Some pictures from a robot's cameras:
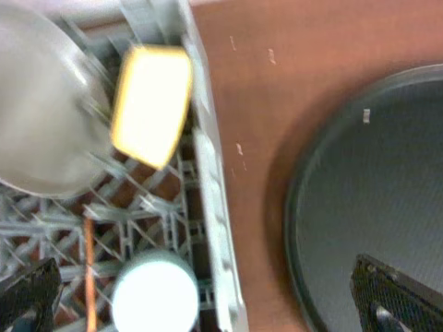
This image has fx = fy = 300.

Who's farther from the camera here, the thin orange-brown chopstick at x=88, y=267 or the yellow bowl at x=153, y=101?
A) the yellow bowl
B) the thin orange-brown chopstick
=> B)
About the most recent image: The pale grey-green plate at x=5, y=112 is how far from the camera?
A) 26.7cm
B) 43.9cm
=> A)
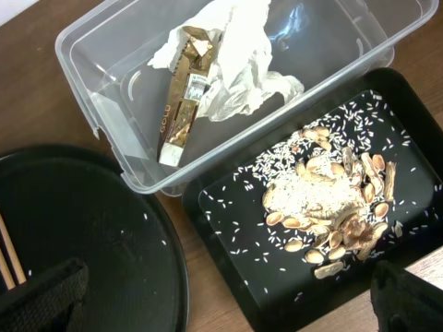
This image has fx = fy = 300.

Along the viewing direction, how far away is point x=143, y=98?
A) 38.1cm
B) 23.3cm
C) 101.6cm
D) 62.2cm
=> A)
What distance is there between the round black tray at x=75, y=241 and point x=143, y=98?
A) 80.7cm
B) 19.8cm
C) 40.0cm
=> B)
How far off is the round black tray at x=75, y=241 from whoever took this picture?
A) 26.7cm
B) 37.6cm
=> B)
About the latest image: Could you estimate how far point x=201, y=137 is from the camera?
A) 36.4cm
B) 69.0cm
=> A)
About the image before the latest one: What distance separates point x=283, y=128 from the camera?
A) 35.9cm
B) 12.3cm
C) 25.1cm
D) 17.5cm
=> A)
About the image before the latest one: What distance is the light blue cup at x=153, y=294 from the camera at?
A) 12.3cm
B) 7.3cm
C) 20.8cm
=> C)
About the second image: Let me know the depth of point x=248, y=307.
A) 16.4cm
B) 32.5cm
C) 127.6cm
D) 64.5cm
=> B)
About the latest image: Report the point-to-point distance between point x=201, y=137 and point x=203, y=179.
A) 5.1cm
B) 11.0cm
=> A)
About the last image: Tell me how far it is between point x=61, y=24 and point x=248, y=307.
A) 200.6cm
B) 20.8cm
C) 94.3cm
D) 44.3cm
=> D)
